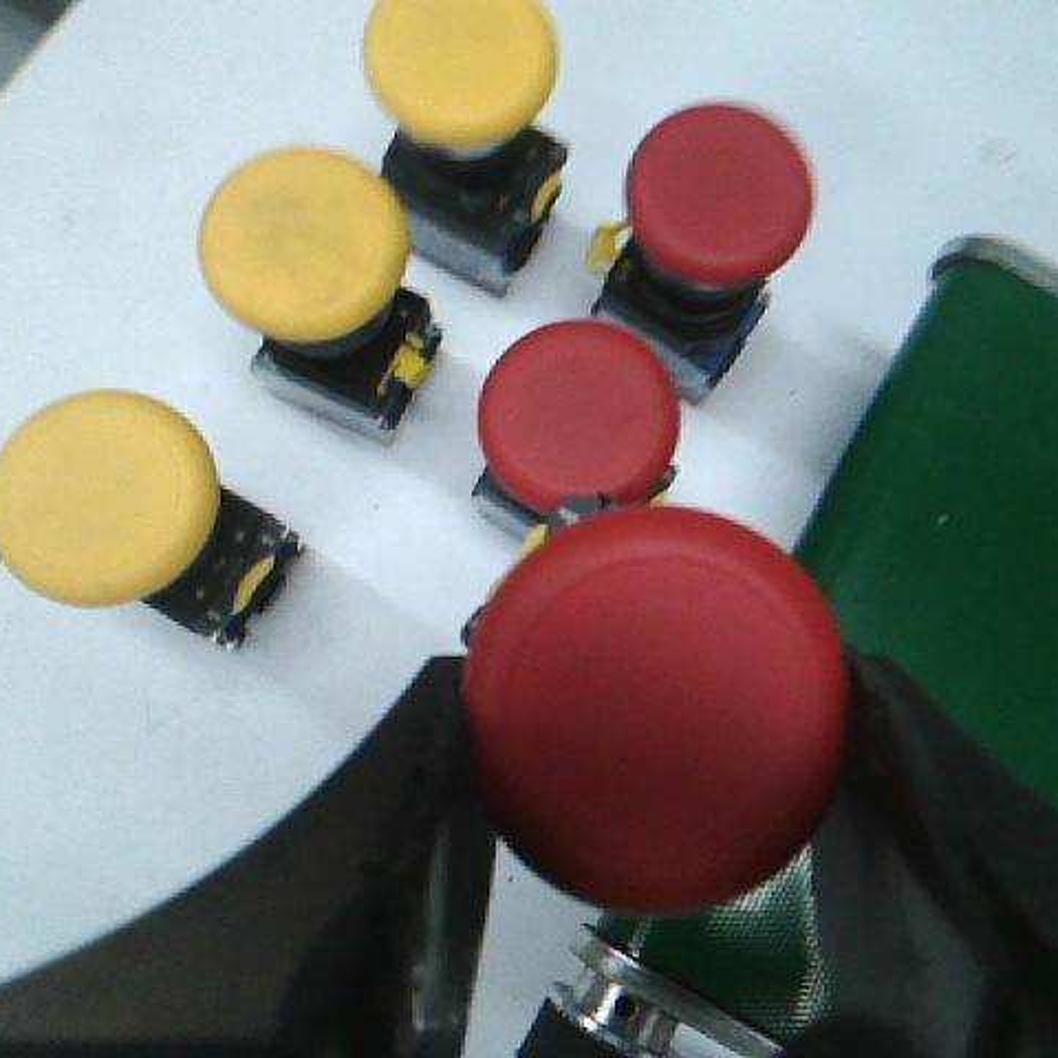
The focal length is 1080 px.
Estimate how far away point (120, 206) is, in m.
0.282
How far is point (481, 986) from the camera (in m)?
0.247
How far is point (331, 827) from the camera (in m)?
0.083
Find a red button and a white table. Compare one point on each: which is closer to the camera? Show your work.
Red button: pixel (657, 702), depth ≈ 10.7 cm
White table: pixel (120, 730), depth ≈ 25.3 cm
Depths: 10.7 < 25.3
Closer to the camera: red button
